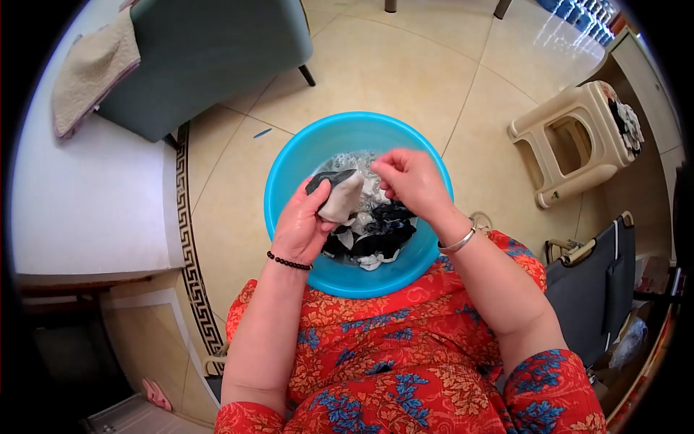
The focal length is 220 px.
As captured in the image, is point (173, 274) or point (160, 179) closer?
point (160, 179)

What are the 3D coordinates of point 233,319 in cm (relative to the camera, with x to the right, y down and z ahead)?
(-19.6, 16.8, 30.5)

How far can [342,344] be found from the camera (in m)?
0.394

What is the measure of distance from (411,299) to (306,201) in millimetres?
252

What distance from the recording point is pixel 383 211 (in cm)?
49.8

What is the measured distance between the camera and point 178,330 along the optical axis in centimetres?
76.4

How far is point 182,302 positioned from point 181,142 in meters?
0.798

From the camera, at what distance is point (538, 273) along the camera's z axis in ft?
0.805

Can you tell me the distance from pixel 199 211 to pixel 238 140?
349mm

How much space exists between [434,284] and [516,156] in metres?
0.759

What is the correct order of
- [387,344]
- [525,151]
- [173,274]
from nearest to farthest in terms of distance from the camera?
1. [387,344]
2. [525,151]
3. [173,274]

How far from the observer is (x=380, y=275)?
473 millimetres

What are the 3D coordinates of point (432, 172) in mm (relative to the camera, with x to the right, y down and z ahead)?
(96, -55, 248)

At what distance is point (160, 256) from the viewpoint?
66.2 centimetres

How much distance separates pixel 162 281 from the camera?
2.611 ft

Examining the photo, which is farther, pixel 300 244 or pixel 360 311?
pixel 360 311

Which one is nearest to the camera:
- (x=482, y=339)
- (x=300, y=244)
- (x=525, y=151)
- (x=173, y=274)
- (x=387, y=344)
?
(x=300, y=244)

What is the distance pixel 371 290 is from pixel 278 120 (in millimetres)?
755

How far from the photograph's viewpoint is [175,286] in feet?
2.573

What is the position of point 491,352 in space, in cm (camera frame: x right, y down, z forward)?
(24.3, 23.2, 27.8)

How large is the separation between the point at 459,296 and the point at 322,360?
0.267 metres

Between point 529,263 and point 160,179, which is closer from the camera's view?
point 529,263

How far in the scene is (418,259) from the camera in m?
0.396
